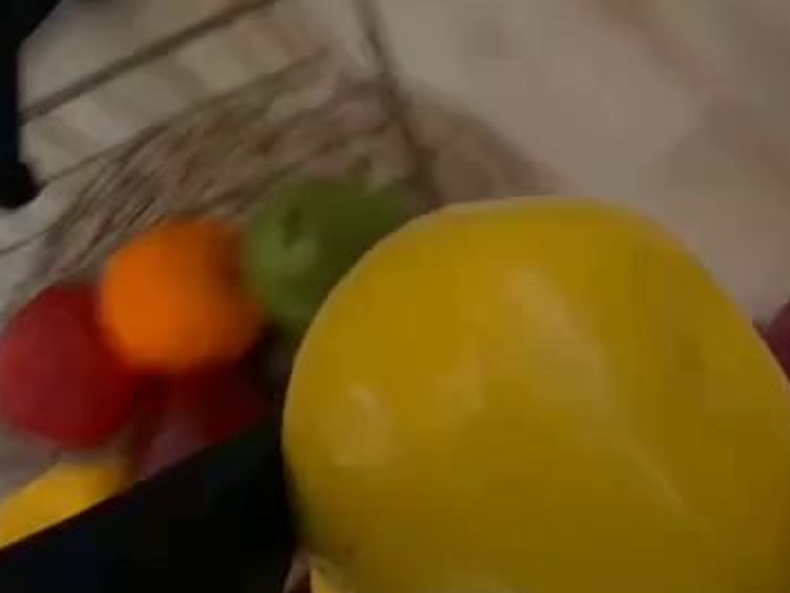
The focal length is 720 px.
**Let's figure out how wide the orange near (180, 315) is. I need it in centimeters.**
That'd be about 6.2 centimetres.

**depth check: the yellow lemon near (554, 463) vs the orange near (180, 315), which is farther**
The orange.

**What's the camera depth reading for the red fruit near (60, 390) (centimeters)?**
32.4 centimetres or so.

